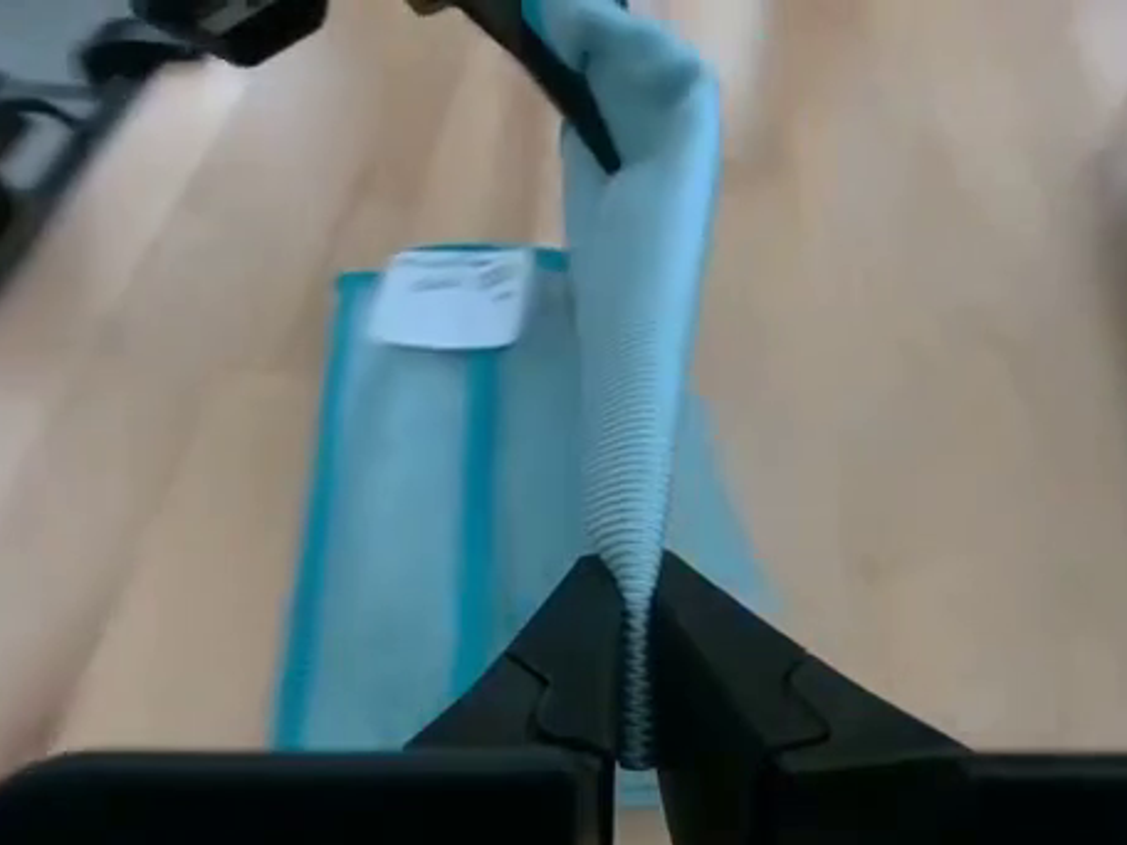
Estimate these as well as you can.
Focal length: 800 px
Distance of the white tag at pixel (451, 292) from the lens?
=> About 0.269m.
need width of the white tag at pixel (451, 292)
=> Roughly 0.051m.
